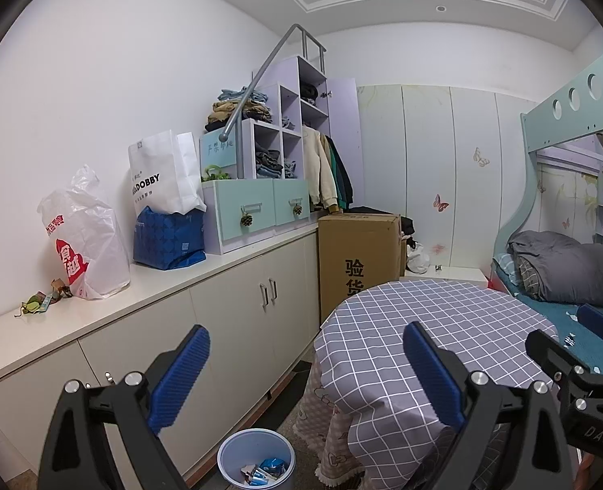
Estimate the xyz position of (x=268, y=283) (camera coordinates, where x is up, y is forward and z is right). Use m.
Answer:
(-0.161, 1.051, -0.142)

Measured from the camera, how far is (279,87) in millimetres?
1221

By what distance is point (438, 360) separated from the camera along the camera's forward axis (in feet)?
0.252

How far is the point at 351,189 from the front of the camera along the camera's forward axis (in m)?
1.763

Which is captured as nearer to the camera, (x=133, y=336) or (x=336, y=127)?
(x=133, y=336)

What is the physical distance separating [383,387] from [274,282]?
0.793 metres

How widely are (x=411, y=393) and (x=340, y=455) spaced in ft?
0.767

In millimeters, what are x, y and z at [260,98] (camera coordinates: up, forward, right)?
(806, 1187, -224)

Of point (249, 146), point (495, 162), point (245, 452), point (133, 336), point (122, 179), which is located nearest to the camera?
point (133, 336)

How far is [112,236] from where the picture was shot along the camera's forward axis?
0.575 meters

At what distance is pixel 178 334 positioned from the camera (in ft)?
2.111

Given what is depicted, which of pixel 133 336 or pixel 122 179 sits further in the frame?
pixel 122 179

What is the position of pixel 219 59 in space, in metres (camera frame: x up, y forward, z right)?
(1.171, 1.189, -0.513)

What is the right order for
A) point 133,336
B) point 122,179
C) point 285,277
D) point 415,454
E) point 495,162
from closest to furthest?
point 415,454 → point 133,336 → point 122,179 → point 285,277 → point 495,162

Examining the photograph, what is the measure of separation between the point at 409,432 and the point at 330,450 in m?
0.217

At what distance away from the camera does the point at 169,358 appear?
80 mm

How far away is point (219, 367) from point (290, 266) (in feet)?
1.946

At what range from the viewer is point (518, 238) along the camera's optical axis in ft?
4.295

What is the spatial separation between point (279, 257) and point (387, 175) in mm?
1189

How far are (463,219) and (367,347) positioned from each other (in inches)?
65.33

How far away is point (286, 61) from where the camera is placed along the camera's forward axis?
1.372m

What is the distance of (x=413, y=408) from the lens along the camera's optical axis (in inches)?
10.74

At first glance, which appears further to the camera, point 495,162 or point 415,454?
point 495,162
